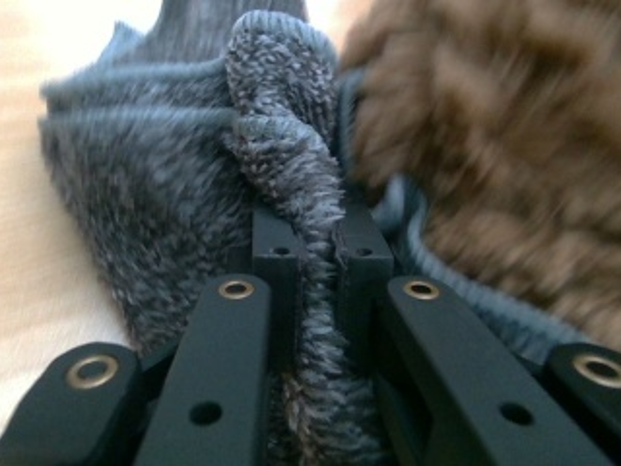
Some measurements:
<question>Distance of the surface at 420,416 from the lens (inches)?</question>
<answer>2.6 in</answer>
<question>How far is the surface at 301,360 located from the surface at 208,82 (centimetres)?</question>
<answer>8.0 cm</answer>
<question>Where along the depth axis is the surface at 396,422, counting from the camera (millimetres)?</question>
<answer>69 mm</answer>
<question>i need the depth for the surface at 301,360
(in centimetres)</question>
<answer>8.4 cm</answer>
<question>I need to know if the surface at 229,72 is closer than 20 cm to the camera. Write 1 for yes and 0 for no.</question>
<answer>1</answer>
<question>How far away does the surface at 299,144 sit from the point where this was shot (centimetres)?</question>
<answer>9.8 cm</answer>
